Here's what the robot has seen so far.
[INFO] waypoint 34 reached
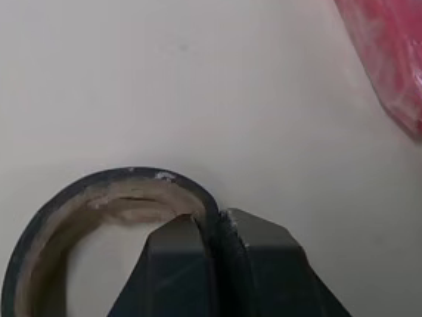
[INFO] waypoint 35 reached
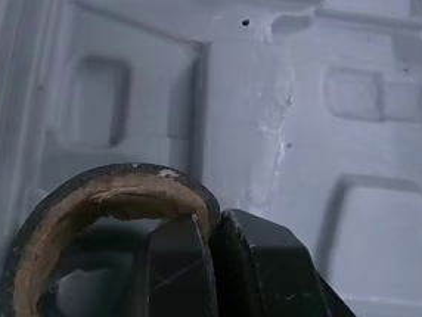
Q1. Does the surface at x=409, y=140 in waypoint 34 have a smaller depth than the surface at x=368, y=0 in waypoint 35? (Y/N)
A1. Y

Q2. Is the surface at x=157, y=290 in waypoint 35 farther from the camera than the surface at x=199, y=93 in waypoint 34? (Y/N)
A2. N

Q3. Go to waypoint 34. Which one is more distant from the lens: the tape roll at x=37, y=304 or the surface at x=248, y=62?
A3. surface at x=248, y=62

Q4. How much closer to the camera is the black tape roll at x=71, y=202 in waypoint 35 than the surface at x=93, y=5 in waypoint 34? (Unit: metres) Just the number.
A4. 0.038

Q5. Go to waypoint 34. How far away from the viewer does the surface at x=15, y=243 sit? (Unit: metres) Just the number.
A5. 0.110

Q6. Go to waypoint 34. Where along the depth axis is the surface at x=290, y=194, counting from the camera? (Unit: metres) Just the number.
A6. 0.119

